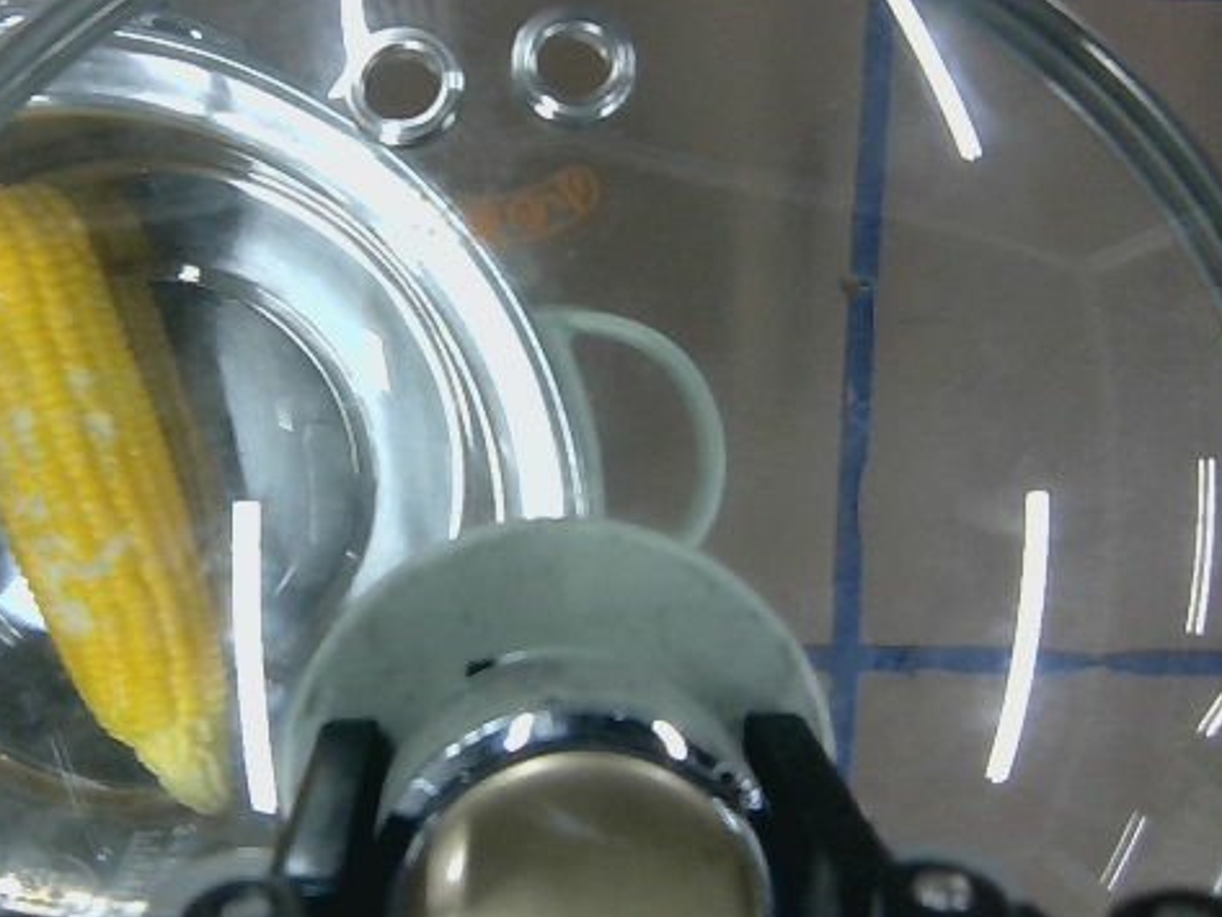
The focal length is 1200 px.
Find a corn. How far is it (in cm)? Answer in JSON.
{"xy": [19, 324], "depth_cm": 28.7}
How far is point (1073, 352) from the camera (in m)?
0.42
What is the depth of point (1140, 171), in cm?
18.3
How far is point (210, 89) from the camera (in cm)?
25.7
